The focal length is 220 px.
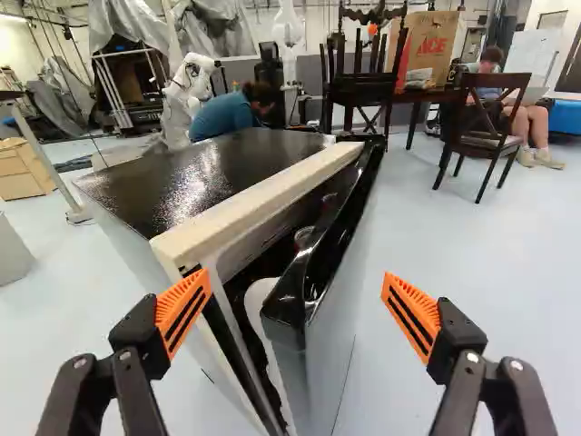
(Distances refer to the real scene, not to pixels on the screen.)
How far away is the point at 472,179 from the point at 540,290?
4.486ft

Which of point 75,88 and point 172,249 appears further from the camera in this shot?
point 75,88

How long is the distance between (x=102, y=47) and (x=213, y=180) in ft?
17.106

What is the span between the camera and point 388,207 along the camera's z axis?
5.653ft

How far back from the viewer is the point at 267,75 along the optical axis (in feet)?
7.048

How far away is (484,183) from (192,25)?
12.471 feet

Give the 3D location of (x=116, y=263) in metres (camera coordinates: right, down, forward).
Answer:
(-1.144, 0.225, 1.331)

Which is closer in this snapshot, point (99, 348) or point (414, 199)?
point (99, 348)

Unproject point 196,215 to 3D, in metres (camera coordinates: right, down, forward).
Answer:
(-0.117, -0.013, 0.243)

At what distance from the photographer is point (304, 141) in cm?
48.2

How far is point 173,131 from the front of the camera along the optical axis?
9.345ft

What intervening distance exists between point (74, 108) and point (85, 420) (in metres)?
7.763

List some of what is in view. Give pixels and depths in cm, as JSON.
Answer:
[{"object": "flat cream strip", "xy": [259, 203], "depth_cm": 25.9}]

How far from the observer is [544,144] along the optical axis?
7.279ft

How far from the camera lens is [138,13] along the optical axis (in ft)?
11.015

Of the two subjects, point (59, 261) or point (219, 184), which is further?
point (59, 261)

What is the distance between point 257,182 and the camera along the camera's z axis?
1.024 feet

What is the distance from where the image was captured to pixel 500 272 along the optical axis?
44.67 inches
